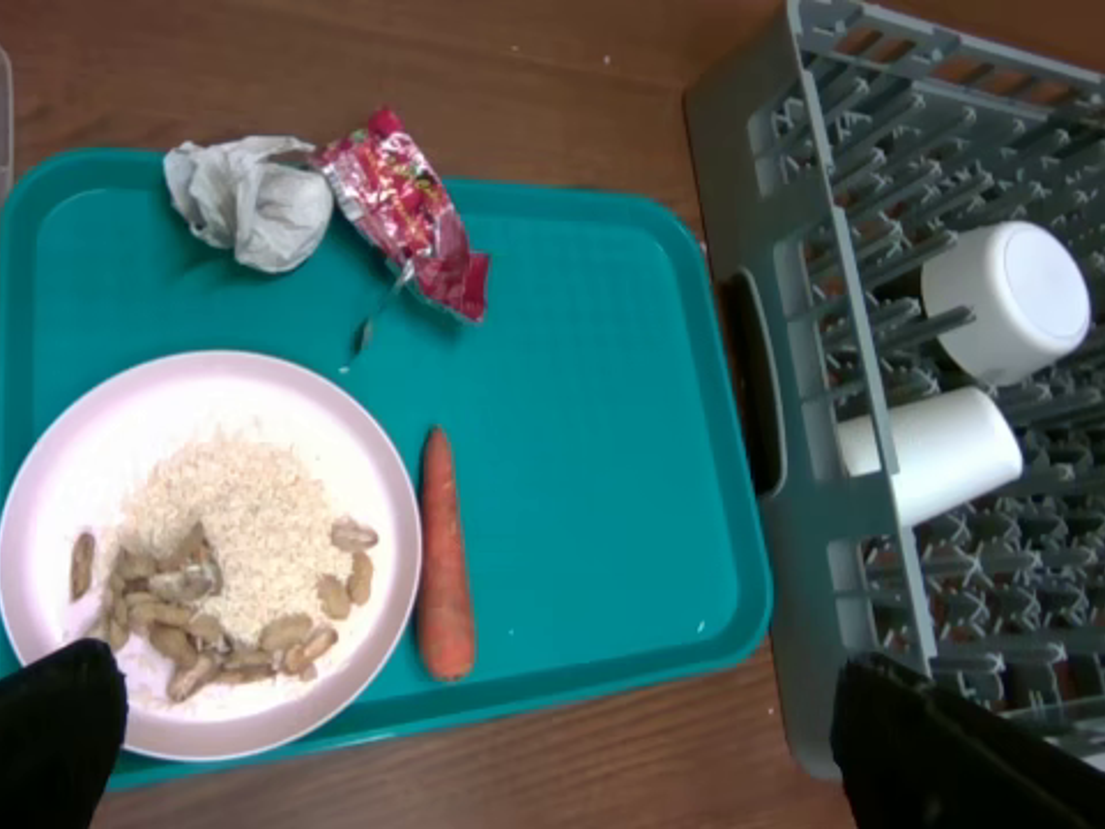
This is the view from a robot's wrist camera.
[request] If x were measured leftward from the right edge, which of the white tissue and the image centre would have the higher x, the object or the centre?
[reply] The object.
[request] If the white plate at (189, 392) were pushed sideways toward the image's middle, would it go right or left?
[reply] Right.
